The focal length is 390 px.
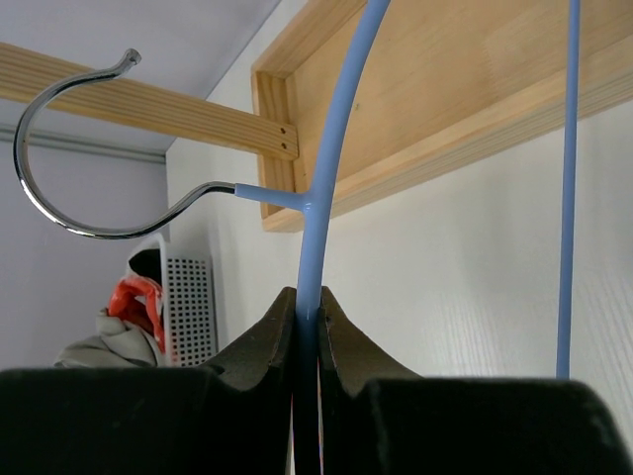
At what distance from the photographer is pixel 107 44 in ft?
2.16

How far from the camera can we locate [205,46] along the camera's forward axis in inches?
27.34

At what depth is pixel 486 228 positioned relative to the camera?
31.8 cm

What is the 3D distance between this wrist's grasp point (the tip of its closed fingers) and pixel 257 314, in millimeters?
473

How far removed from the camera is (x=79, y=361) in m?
0.56

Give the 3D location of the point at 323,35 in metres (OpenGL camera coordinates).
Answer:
(0.009, 0.252, -0.471)

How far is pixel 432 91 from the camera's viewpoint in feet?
1.17

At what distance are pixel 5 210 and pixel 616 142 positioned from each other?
40.89 inches

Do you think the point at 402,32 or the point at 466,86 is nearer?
the point at 466,86

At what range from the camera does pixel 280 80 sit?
1.791 feet

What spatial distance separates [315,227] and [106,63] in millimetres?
770

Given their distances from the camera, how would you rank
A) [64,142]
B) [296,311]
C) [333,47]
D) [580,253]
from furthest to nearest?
[64,142], [333,47], [580,253], [296,311]

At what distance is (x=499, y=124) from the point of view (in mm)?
264

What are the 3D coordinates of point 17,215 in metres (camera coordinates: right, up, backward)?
(-0.652, 0.056, -0.835)

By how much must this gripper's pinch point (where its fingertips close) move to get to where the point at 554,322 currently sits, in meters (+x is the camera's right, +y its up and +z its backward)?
(0.174, -0.038, -0.126)

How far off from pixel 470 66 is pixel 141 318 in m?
0.59

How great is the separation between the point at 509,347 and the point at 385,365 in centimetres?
26.4

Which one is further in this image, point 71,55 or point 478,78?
point 71,55

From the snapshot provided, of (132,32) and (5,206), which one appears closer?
(132,32)

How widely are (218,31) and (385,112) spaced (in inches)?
16.71

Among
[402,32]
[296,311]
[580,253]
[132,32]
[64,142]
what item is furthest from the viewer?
[64,142]

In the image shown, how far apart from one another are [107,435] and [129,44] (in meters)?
0.79

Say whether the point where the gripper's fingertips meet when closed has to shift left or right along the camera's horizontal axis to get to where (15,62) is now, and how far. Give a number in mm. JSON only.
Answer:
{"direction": "left", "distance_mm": 261}

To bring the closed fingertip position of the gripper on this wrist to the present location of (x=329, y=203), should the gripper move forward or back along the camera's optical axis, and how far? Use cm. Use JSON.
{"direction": "back", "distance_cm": 2.8}

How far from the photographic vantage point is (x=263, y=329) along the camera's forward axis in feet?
0.33

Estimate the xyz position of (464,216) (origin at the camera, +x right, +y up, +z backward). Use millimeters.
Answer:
(128, 21, -334)

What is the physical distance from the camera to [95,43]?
652 mm
